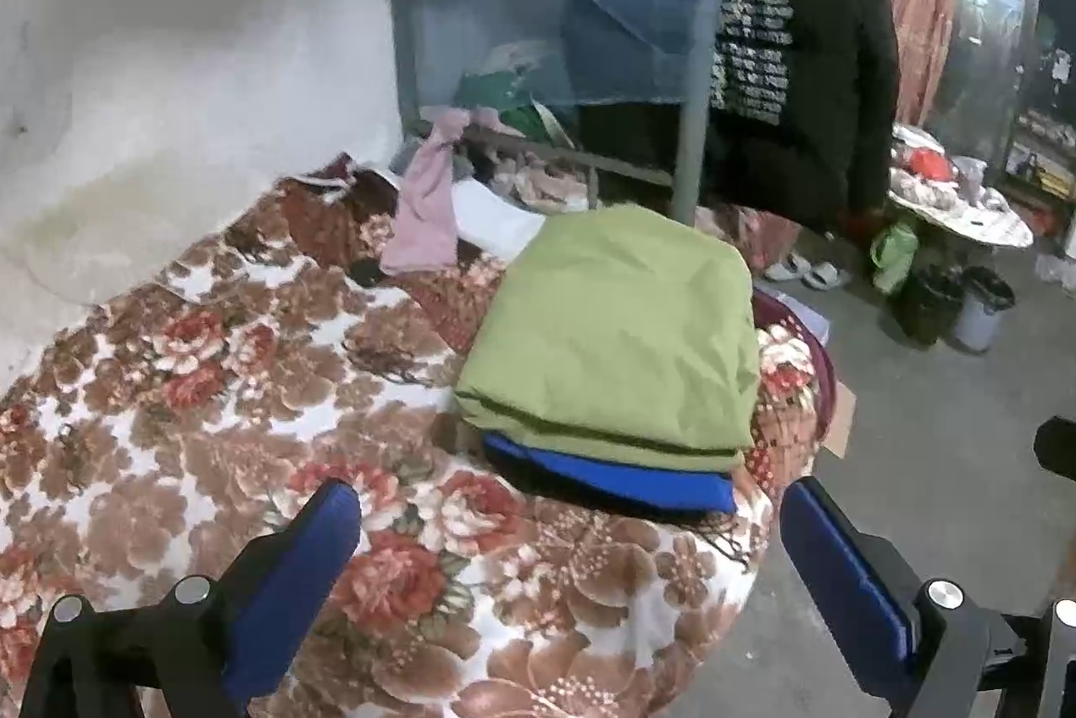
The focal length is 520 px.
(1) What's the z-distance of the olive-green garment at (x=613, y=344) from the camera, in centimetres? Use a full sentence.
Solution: The distance between the lens and the olive-green garment at (x=613, y=344) is 48.6 centimetres.
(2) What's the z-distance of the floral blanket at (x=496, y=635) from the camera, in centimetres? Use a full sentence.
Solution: The distance between the lens and the floral blanket at (x=496, y=635) is 41.5 centimetres.
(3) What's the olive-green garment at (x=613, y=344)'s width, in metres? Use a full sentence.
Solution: The real width of the olive-green garment at (x=613, y=344) is roughly 0.273 metres.
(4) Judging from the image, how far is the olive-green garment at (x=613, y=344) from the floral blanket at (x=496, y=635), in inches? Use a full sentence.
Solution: Going straight from the olive-green garment at (x=613, y=344) to the floral blanket at (x=496, y=635) covers 11.5 inches.
